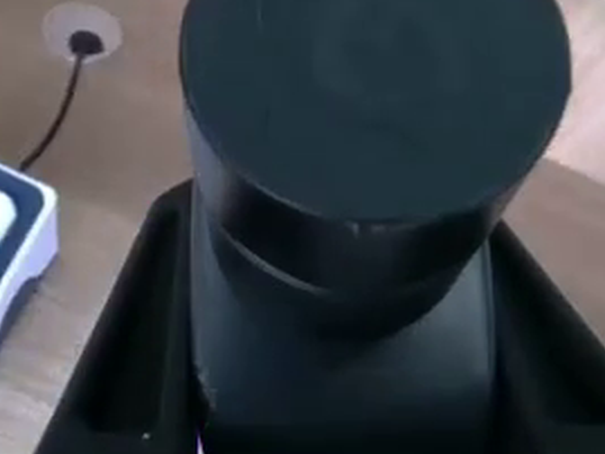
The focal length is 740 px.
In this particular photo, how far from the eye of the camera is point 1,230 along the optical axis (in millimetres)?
356

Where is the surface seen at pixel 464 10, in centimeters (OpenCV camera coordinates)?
(1.4, -1.9, 6.4)

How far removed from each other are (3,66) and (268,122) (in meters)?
0.480

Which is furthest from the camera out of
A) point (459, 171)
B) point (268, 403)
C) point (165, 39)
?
point (165, 39)

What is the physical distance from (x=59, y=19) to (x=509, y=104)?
0.516 meters

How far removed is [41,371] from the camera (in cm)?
40.0

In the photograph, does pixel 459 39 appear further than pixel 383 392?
No

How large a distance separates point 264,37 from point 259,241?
0.059ft

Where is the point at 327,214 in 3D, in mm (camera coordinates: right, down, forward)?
(2, -1, 58)

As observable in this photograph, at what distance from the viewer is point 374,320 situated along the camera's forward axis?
0.079m

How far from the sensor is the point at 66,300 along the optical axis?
0.425 meters

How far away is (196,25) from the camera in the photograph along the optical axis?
62mm

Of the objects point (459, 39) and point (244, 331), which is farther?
point (244, 331)

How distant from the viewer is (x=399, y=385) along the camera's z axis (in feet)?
0.281

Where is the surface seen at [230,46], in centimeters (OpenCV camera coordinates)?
(-0.6, -1.5, 6.2)

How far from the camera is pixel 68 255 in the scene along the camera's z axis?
0.439 metres

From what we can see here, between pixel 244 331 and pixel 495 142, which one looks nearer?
pixel 495 142

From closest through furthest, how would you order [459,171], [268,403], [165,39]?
[459,171] < [268,403] < [165,39]

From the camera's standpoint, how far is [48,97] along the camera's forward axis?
48.6cm

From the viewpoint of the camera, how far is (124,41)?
0.530 m

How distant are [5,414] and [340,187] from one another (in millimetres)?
378

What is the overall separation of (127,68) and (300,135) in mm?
487
